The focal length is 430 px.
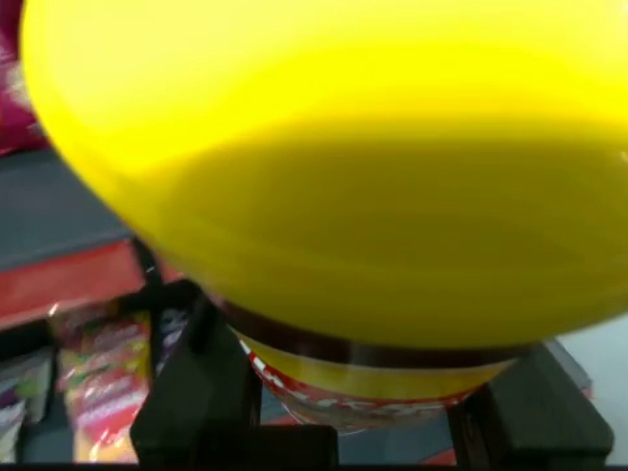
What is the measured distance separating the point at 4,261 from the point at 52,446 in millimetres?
444

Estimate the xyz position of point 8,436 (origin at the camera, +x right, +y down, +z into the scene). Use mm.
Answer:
(-431, 283, 586)

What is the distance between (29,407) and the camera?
0.633m

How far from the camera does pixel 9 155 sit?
422 mm

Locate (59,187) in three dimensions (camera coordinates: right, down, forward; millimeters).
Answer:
(-224, -42, 373)

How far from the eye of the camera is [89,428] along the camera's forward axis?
0.594m

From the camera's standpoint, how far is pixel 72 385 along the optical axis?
2.070 ft

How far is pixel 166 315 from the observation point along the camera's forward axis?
0.740 m

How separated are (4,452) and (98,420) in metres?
0.125

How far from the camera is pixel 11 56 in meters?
0.382

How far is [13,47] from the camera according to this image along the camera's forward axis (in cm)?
38.2

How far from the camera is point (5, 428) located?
59.3 centimetres

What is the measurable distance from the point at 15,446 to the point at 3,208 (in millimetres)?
426

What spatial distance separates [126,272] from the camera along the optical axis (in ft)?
1.056

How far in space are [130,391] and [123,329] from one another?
12.9 centimetres

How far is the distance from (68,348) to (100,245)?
504 mm

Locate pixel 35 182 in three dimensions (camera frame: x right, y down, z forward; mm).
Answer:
(-251, -48, 381)
